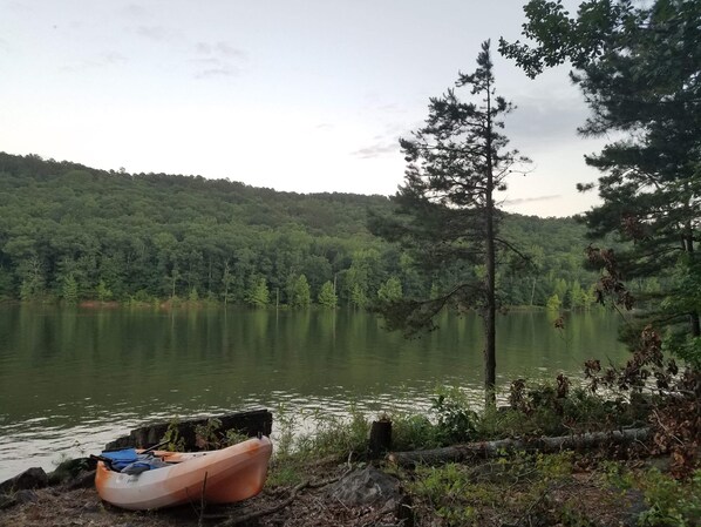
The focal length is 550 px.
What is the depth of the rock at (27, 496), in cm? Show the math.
Endpoints: (14, 498), (37, 495)
Physical span ~ 34.0 cm
Apparent span = sqrt((37 - 14)**2 + (498 - 495)**2) = 23 px
Depth = focal length * physical span / apparent span = 550 * 34.0 / 23 = 813.0 cm
